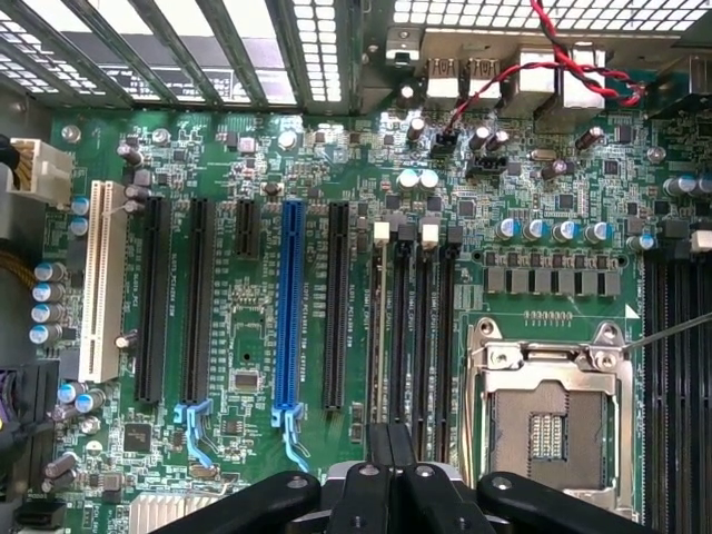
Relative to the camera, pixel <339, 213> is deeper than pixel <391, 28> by 2.6 cm.
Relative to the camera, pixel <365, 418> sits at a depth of 19.4 cm.
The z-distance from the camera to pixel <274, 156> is 20.2 cm.
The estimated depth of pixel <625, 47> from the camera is 17.4 cm.
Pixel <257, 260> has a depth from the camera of 20.0 cm.
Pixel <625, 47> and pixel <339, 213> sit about 13.4 cm from each other.
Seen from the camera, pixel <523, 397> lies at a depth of 19.3 cm.
